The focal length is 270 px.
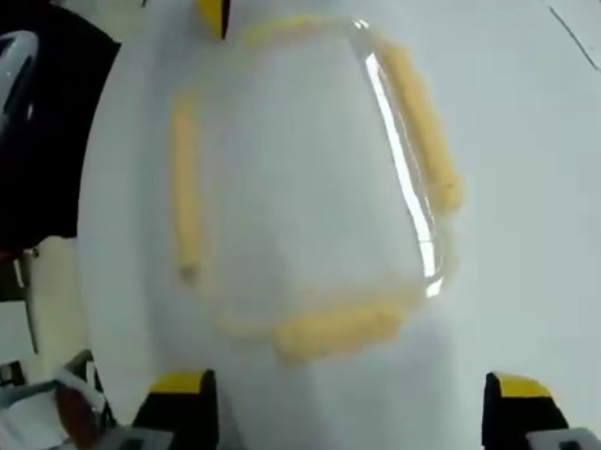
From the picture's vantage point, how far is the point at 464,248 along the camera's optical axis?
0.128 metres

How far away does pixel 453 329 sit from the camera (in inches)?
4.77

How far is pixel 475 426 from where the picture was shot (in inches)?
4.18

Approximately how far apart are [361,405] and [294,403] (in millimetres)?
38

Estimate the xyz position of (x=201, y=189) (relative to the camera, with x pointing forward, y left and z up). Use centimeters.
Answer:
(15.5, 6.0, 2.2)

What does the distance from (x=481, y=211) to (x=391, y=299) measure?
0.074 metres

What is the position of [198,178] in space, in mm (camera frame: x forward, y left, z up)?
(156, 63, 30)

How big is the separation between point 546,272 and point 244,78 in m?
0.240

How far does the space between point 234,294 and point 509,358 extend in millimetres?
169

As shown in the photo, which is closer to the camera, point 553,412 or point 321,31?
point 553,412

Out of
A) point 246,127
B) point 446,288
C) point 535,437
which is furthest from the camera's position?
point 246,127

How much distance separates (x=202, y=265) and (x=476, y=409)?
18.8cm

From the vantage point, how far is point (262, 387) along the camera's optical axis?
0.131 meters

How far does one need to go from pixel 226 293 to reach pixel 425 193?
0.122 m

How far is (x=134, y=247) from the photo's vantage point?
0.157 m

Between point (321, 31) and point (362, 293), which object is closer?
point (362, 293)

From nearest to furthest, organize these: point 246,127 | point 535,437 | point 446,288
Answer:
point 535,437 → point 446,288 → point 246,127

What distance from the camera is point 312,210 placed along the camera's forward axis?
143 mm

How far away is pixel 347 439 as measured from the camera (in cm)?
11.9

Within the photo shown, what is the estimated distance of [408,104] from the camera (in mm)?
146

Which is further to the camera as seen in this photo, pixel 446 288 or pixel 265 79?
pixel 265 79

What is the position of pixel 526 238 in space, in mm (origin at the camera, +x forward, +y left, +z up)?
(122, -136, -4)

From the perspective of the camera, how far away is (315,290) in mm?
136
